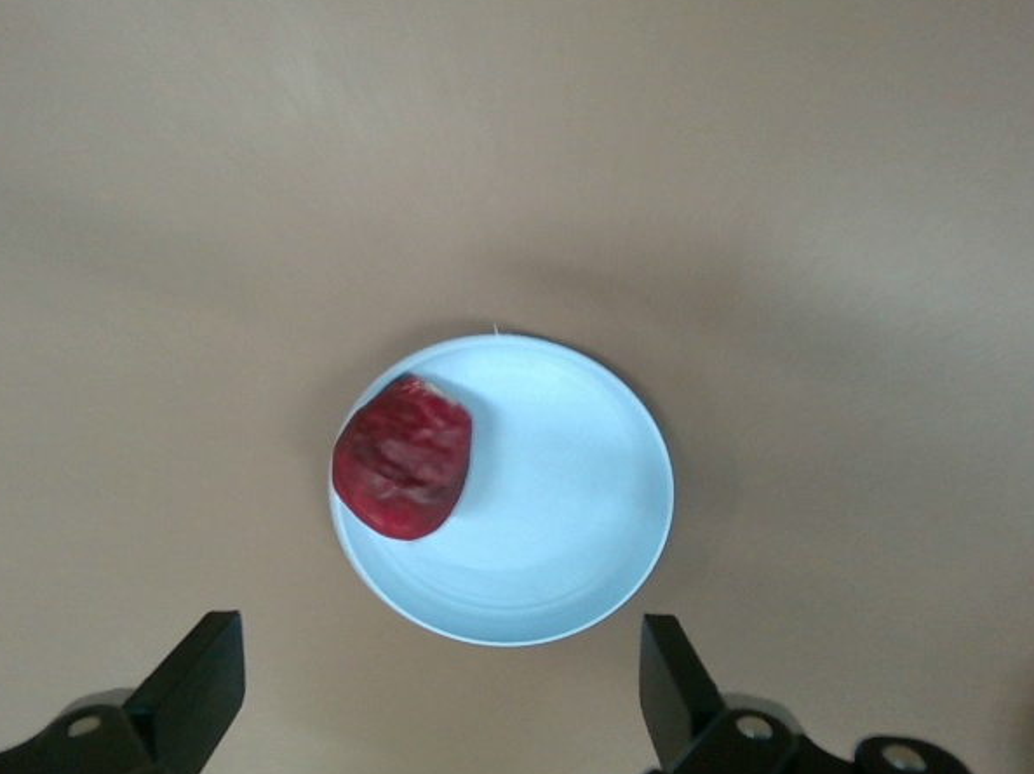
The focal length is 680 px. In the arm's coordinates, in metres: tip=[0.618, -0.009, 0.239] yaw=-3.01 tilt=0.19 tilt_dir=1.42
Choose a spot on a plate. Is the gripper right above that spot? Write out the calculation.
Plate: pixel (554, 534)
Where the gripper would land: (487, 398)
Gap right in the image: about 0.039 m
Gap up in the image: about -0.088 m
Image right, in the arm's axes = (cos(yaw), sin(yaw)) = (cos(-3.01), sin(-3.01)) = (-0.991, -0.131)
Image up, in the arm's axes = (-sin(yaw), cos(yaw)) = (0.131, -0.991)
Move = gap right * image right + gap up * image up = 0.039 * (-0.991, -0.131) + (-0.088) * (0.131, -0.991) = (-0.050, 0.082) m
Target = tip + move = (0.618, -0.009) + (-0.050, 0.082) = (0.568, 0.073) m
Length of the move = sqrt((-0.050)^2 + 0.082^2) = 0.096 m
Lined up (within 0.02 m)? 0.096 >= 0.02, so no
